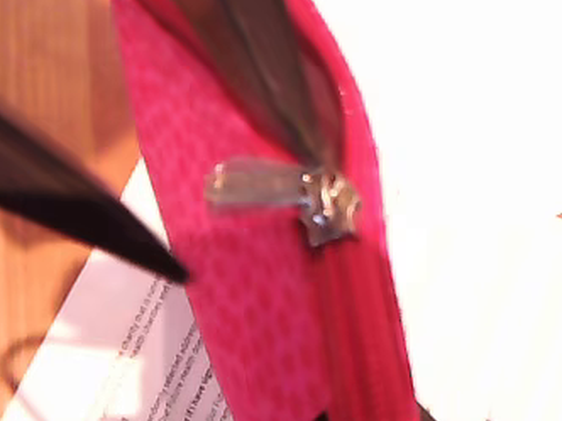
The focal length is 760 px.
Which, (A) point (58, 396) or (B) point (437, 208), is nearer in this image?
(A) point (58, 396)

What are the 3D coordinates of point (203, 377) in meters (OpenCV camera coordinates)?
(-0.030, 0.066, 0.302)

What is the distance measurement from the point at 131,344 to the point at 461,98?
0.180 metres

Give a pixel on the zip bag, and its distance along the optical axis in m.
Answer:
[254,315], 0.155 m

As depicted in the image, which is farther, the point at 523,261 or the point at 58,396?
the point at 523,261

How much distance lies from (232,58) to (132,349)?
8.15 inches

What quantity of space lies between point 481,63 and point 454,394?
6.04 inches

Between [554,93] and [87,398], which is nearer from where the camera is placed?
[87,398]

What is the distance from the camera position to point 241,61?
116 millimetres

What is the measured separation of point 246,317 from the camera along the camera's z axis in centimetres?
15.8

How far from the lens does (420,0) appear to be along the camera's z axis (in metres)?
0.360

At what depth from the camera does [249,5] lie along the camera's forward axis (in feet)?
0.358

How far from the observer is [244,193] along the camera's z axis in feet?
0.441

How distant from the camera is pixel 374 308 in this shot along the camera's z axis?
10.9 centimetres

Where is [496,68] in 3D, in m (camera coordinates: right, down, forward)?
(0.101, -0.066, 0.354)

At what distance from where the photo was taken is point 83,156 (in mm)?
324

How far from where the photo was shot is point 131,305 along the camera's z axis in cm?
30.8
